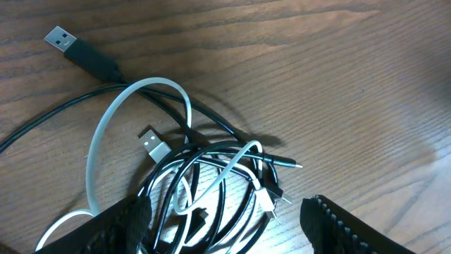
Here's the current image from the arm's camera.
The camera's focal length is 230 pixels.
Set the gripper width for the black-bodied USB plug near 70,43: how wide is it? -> It's about 14 mm across.
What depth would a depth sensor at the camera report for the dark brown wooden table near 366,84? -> 212 mm.
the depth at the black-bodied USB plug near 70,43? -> 139 mm, roughly.
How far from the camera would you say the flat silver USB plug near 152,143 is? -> Roughly 164 mm.
